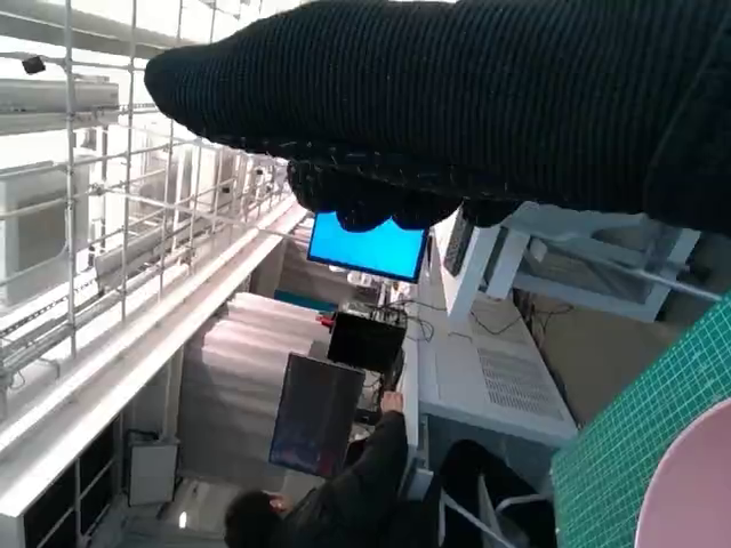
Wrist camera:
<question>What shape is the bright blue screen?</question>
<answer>The bright blue screen is rectangular.</answer>
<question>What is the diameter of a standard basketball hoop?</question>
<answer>About 46 cm (18 inches)</answer>
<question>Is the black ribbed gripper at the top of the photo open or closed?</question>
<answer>Can't tell from this view</answer>
<question>How far is the seated person at [344, 492] away from the point at [379, 456]?</question>
<answer>about 0.135 metres</answer>
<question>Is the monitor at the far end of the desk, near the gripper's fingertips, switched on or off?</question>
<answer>It is switched on and showing a plain blue screen.</answer>
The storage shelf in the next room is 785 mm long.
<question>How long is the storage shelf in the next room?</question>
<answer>The storage shelf in the next room is 785 mm long.</answer>
<question>Quick one: depth of the seated person at [344, 492]?</question>
<answer>about 1.206 metres</answer>
<question>What depth does the camera see the point at [414, 50] at?</question>
<answer>about 0.068 metres</answer>
